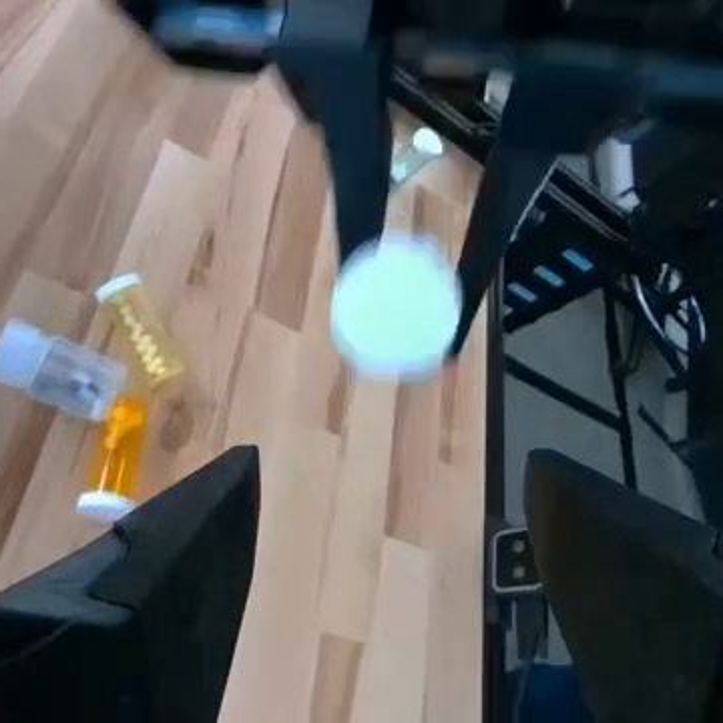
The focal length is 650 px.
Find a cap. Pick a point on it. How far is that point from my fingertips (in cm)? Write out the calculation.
Where the fingertips would meet: pixel (405, 480), depth ≈ 11.0 cm
Cap: pixel (398, 312), depth ≈ 13.3 cm
Ahead = object depth - fingertip depth = 13.3 - 11.0 = 2.3 cm
Right of the fingertips ≈ 0.1 cm
Down from the fingertips ≈ -3.0 cm
Total distance = √(ahead² + right² + down²) = √(2.3² + 0.1² + (-3.0)²) = 3.8 cm
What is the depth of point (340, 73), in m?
0.16
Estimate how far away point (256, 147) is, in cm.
50.5
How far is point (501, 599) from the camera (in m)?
0.47
